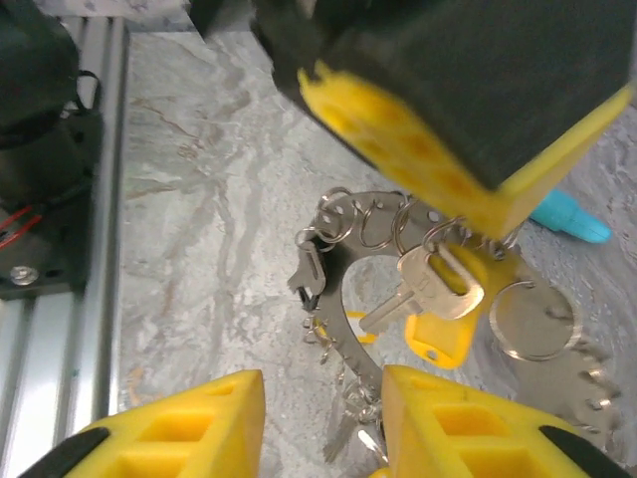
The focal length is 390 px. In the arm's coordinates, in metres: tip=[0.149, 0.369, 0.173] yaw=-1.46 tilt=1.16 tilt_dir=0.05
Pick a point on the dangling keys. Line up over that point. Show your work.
Dangling keys: at (427, 283)
Going straight down, the gripper lands: below the picture
Offset right in the picture ≈ 0.035 m
Offset up in the picture ≈ 0.036 m
Picture right, in the arm's axes = (cos(yaw), sin(yaw)) = (cos(-1.46), sin(-1.46)) = (0.111, -0.994)
Picture up, in the arm's axes = (-sin(yaw), cos(yaw)) = (0.994, 0.111)
Move = offset right · picture right + offset up · picture up = 0.035 · (0.111, -0.994) + 0.036 · (0.994, 0.111) = (0.040, -0.031) m
Target = tip + move = (0.149, 0.369) + (0.040, -0.031) = (0.189, 0.338) m
Distance to move = √(0.040² + (-0.031)²) = 0.051 m
Lined up to begin with (within 0.02 m)? 0.051 ≥ 0.02, so no
